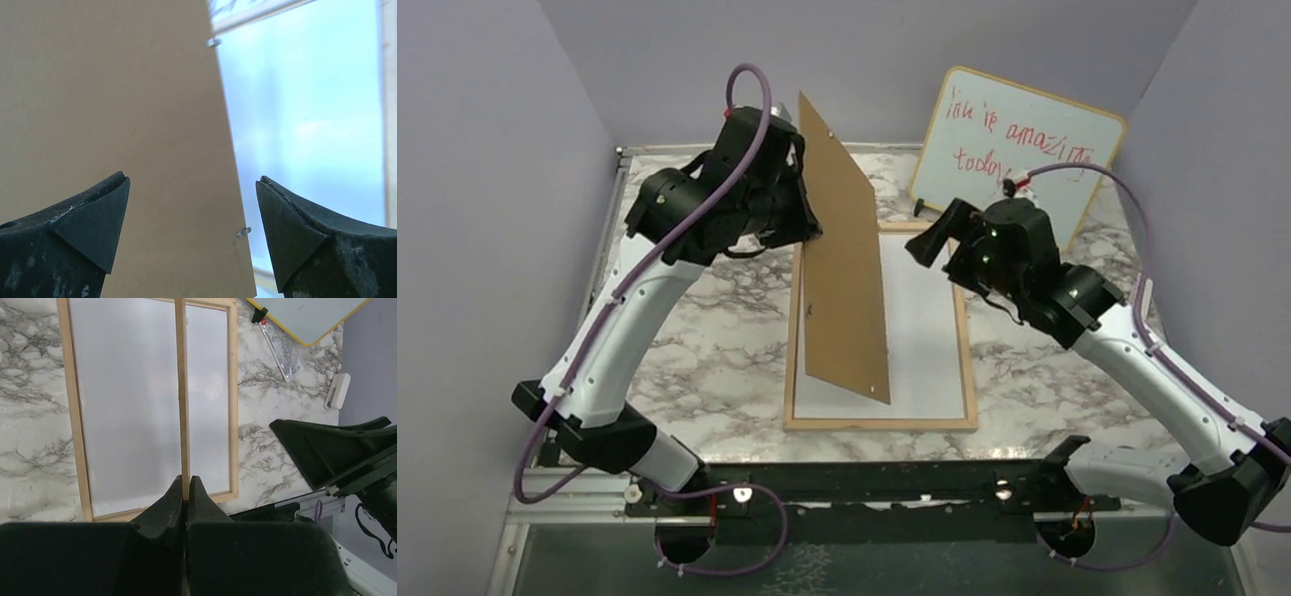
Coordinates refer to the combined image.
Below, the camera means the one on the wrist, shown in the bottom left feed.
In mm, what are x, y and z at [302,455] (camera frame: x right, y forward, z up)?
(103, 244, -6)

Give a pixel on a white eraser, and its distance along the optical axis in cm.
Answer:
[339, 391], 67.1 cm

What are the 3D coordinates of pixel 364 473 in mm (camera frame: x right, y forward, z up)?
(155, 226, -23)

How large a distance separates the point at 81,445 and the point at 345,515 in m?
0.81

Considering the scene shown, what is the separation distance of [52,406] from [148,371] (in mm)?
179

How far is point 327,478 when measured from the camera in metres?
0.23

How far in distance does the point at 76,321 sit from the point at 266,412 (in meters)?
0.45

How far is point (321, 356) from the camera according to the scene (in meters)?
0.67

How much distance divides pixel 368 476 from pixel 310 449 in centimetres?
5.8

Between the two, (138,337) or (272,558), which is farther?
(138,337)

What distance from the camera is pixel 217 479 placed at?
56.6cm

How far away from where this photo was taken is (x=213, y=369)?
522mm

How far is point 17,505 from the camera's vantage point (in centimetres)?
40.2

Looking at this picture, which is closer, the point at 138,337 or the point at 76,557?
the point at 76,557

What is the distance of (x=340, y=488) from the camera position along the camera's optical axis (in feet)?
0.80

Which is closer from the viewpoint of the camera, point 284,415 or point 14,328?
point 14,328

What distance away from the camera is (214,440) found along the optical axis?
0.55 m

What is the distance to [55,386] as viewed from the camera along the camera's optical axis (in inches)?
15.82
